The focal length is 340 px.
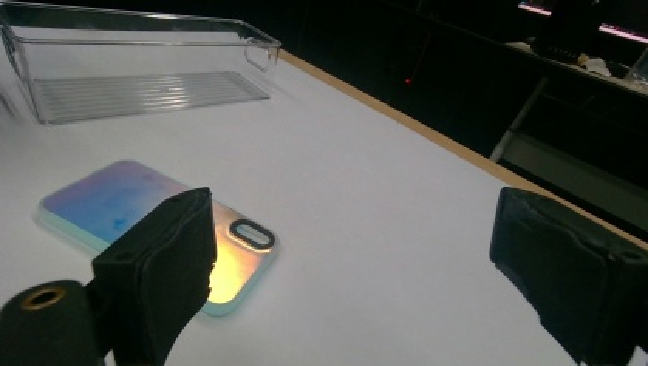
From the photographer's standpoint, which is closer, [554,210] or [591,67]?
[554,210]

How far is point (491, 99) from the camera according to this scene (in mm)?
1571

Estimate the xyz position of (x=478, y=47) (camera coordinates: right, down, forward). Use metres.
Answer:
(0.483, -0.426, 1.044)

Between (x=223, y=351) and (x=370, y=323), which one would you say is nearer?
(x=223, y=351)

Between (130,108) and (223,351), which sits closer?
(223,351)

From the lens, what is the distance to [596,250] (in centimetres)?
6.2

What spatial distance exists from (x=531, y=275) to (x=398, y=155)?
1.134 ft

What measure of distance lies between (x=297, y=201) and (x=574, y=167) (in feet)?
5.47

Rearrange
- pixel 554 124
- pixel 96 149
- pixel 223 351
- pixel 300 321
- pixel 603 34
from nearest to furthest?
pixel 223 351 → pixel 300 321 → pixel 96 149 → pixel 603 34 → pixel 554 124

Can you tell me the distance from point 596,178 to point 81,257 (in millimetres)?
1845

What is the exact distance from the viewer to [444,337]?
0.22m

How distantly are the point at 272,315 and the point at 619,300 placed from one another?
0.18 m

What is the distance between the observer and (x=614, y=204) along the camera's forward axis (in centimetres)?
145.0

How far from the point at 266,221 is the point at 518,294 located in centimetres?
21.3

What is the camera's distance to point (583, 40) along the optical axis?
1.01 meters

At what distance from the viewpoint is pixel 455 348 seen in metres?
0.22

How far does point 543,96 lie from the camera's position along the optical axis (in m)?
1.46

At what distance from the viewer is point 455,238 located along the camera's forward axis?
1.023 feet

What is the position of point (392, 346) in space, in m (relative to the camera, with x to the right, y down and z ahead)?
(0.042, 0.102, 0.208)

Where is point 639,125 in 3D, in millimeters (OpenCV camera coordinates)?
(1267, -230, 1347)

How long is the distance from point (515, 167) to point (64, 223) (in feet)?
5.92

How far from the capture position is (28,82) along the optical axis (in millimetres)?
276

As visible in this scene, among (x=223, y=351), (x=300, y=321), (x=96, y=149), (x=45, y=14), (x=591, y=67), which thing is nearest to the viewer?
(x=223, y=351)
